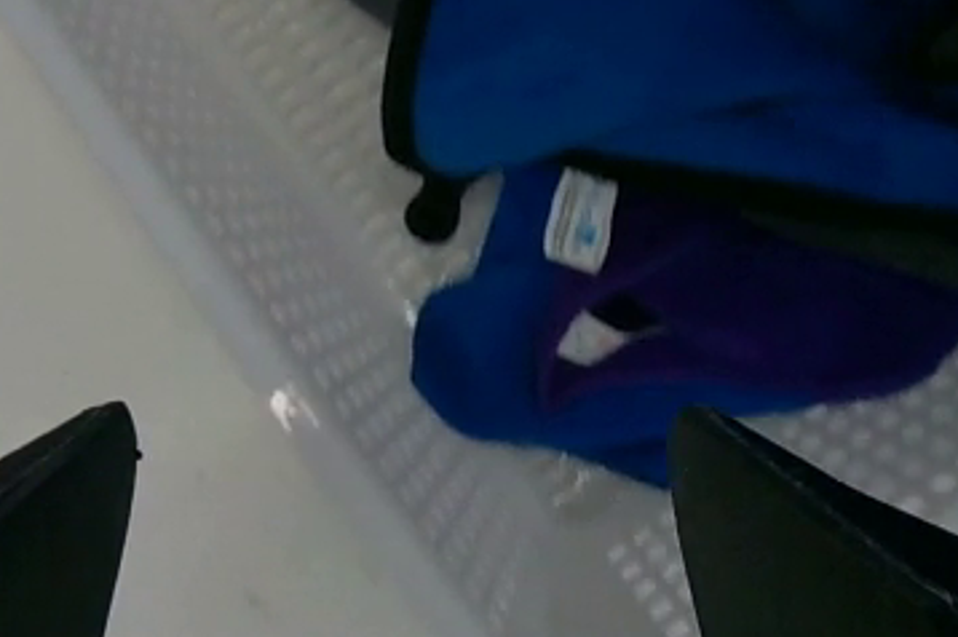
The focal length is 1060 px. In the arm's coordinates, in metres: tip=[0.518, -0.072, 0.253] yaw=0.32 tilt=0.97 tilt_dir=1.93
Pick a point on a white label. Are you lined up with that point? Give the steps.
White label: pixel (582, 215)
Spot straight below the gripper: (437, 414)
Offset right in the picture ≈ 0.044 m
Offset up in the picture ≈ 0.060 m
Picture right, in the arm's axes = (cos(yaw), sin(yaw)) = (cos(0.32), sin(0.32)) = (0.949, 0.315)
Picture up, in the arm's axes = (-sin(yaw), cos(yaw)) = (-0.315, 0.949)
Move = offset right × picture right + offset up × picture up = 0.044 × (0.949, 0.315) + 0.060 × (-0.315, 0.949) = (0.023, 0.071) m
Target = tip + move = (0.518, -0.072) + (0.023, 0.071) = (0.541, -0.001) m
Length of the move = √(0.023² + 0.071²) = 0.075 m
Lined up (within 0.02 m)? 0.075 ≥ 0.02, so no
